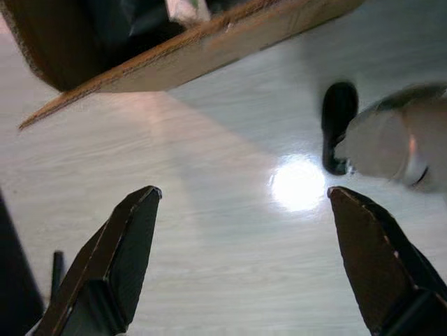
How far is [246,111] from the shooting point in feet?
2.00

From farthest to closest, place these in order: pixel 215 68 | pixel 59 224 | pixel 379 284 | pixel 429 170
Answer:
1. pixel 59 224
2. pixel 215 68
3. pixel 429 170
4. pixel 379 284

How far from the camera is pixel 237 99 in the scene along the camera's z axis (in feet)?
1.98

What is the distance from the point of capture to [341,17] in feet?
1.74

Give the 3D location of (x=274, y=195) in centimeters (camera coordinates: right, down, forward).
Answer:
(11.2, 6.5, 64.6)

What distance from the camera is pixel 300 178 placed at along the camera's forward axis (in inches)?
24.81

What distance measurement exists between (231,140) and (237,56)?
175mm

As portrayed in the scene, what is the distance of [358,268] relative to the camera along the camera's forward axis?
89 mm

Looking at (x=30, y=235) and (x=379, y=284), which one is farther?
(x=30, y=235)

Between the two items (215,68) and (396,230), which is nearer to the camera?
(396,230)

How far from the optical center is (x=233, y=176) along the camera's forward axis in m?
0.65

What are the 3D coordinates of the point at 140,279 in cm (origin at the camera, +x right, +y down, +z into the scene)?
(-2.6, 3.5, 8.7)

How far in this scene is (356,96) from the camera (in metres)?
0.55

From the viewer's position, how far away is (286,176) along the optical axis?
0.63 meters

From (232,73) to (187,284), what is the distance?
0.55 meters

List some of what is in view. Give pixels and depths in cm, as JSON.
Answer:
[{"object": "pale floor", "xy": [224, 266], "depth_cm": 71.7}]

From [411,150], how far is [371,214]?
167 mm

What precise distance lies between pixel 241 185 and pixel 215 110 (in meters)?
0.18
